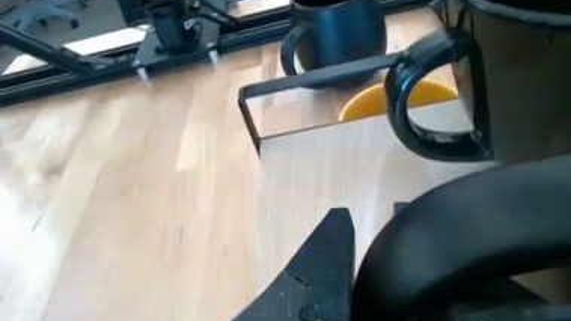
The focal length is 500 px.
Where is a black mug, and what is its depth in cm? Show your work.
Pixel: (338, 33)
Edges: (289, 30), (381, 9)
Size in the image = √((381 − 289)² + (30 − 9)²) = 94 px
Real size ≈ 10.1 cm
Depth = focal length × real size ÷ size in the image = 500 × 10.1 ÷ 94 = 53.7 cm
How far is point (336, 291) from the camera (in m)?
0.070
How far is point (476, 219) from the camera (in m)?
0.075
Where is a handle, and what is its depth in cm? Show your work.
Pixel: (449, 45)
Edges: (388, 101), (485, 93)
Size in the image = √((485 − 388)² + (101 − 93)²) = 97 px
Real size ≈ 3.7 cm
Depth = focal length × real size ÷ size in the image = 500 × 3.7 ÷ 97 = 19.1 cm
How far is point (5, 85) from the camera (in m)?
0.767
